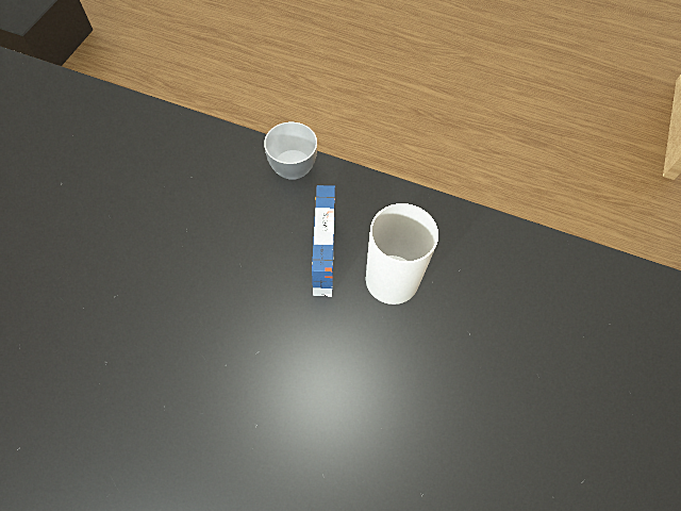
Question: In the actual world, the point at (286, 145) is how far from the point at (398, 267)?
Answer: 337 millimetres.

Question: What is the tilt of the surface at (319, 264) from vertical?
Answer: 90 degrees.

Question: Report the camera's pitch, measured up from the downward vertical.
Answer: 27 degrees.

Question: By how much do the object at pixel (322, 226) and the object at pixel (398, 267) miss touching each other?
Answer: 46 millimetres.

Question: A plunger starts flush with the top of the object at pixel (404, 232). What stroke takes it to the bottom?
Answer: 134 millimetres.

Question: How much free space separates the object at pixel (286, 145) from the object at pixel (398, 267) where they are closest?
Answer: 174 millimetres.

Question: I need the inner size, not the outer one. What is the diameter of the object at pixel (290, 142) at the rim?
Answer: 78 millimetres.

